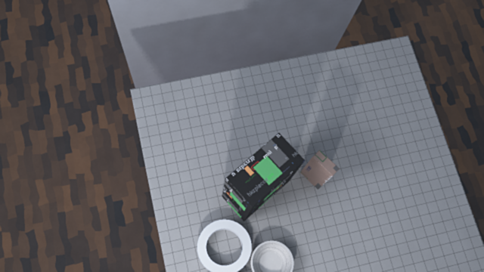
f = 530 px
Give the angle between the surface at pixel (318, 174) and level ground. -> 90 degrees
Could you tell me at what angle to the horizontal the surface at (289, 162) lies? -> 0 degrees
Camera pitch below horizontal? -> 73 degrees
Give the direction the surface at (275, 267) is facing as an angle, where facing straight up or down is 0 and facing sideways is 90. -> 1 degree
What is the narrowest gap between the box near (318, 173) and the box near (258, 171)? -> 3.2 centimetres
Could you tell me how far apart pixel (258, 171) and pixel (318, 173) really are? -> 16.9 centimetres
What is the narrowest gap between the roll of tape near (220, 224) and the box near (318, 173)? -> 17.9 centimetres
